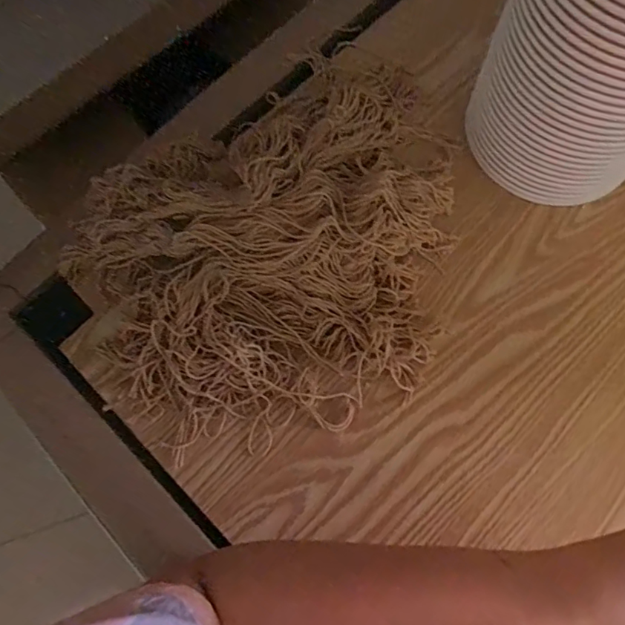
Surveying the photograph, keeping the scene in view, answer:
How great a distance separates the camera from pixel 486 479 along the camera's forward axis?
1.335 ft

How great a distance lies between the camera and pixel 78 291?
480 millimetres

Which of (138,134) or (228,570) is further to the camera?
(138,134)

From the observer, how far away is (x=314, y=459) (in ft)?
1.370

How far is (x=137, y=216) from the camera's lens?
0.421m

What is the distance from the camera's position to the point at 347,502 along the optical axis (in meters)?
0.408

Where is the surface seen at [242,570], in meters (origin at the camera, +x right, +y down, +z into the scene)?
(-0.045, 0.164, 0.333)

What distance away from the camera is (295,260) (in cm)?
40.9

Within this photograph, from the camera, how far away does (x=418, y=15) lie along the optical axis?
1.809 ft

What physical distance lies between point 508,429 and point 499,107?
279mm

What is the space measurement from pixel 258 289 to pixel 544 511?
0.928ft

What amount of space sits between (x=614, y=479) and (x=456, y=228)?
240mm

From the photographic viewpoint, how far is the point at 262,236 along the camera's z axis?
0.412 metres

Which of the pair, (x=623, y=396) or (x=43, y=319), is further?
(x=43, y=319)

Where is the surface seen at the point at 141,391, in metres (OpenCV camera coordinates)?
(-0.141, 0.065, 0.430)

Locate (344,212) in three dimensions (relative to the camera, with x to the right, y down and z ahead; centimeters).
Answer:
(2.6, -8.1, 41.8)

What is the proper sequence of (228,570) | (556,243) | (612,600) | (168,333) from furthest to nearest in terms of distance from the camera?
(556,243)
(168,333)
(228,570)
(612,600)

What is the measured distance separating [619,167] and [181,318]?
39.0cm

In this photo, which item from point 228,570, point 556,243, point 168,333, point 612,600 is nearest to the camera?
point 612,600

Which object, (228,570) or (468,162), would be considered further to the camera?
(468,162)

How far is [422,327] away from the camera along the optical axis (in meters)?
0.433

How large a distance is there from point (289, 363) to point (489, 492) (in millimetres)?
186

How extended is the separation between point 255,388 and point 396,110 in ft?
0.948
